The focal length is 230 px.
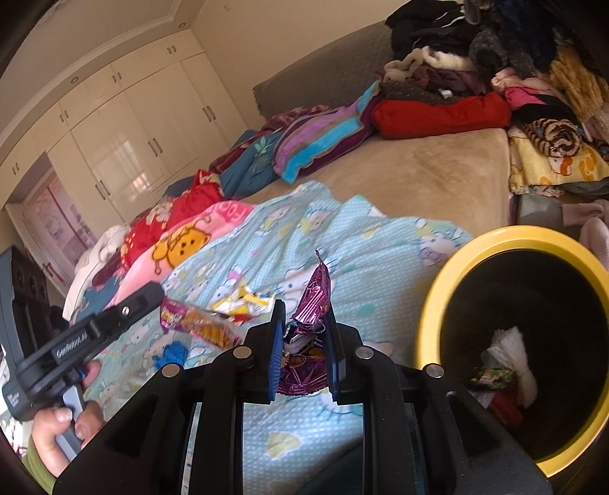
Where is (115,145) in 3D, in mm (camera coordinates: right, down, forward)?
(-2124, -1191, 1810)

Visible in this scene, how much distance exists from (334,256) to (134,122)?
9.601 ft

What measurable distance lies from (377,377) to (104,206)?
293.5cm

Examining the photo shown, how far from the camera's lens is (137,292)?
14.7cm

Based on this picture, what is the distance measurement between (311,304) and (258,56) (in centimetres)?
265.7

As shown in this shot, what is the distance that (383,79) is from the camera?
69.6 centimetres

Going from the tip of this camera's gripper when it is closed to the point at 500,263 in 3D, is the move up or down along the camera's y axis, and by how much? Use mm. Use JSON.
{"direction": "up", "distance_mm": 21}

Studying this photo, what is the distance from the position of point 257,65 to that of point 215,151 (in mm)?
1209

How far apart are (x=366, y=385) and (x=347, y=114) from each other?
92.9 centimetres

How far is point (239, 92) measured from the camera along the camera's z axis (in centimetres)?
237.4

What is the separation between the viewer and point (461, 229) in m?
0.31

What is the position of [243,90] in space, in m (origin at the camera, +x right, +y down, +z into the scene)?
(-0.728, -1.962, 2.310)

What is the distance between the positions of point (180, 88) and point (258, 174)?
2.45m

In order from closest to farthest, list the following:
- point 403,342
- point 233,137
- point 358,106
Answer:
1. point 403,342
2. point 358,106
3. point 233,137

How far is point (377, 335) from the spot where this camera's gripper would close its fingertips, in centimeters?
14.5

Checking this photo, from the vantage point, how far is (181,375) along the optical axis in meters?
0.06

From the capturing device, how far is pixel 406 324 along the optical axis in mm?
231

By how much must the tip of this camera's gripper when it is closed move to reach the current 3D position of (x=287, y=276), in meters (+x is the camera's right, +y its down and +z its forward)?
(-0.027, 0.007, 0.260)

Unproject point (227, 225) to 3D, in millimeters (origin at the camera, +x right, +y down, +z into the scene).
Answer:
(-226, -74, 671)

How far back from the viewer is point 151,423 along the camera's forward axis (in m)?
0.04

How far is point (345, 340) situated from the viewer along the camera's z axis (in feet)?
0.30

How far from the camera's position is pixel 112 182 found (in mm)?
1892

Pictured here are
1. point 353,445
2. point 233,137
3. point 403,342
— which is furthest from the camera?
point 233,137

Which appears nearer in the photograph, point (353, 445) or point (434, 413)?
point (434, 413)

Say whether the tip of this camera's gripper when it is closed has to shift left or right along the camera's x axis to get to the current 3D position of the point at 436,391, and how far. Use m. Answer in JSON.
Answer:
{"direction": "right", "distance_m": 0.042}

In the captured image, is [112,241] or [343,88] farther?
[343,88]
